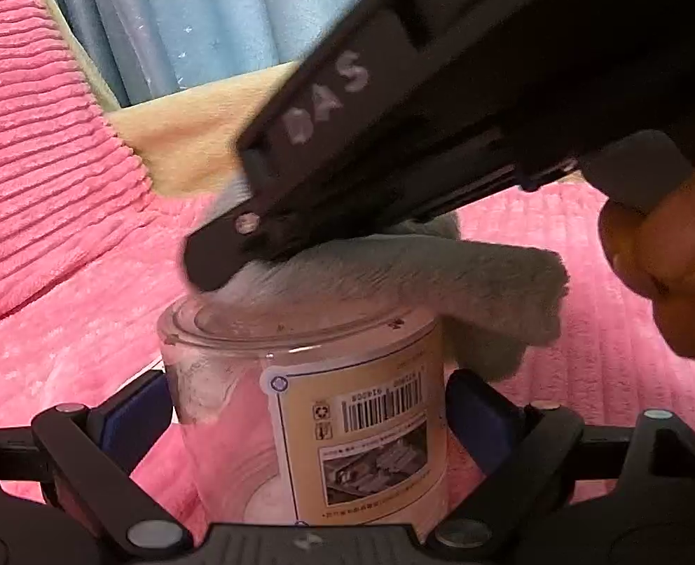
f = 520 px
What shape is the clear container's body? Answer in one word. Cylindrical
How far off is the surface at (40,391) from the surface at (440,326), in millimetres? 253
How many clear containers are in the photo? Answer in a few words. One clear container
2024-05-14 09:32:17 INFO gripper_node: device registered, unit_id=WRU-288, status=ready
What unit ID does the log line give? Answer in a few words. WRU-288
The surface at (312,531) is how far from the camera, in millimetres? 63
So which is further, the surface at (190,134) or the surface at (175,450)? surface at (190,134)
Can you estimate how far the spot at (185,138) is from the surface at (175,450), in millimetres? 419
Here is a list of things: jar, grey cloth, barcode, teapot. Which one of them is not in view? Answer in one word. Teapot
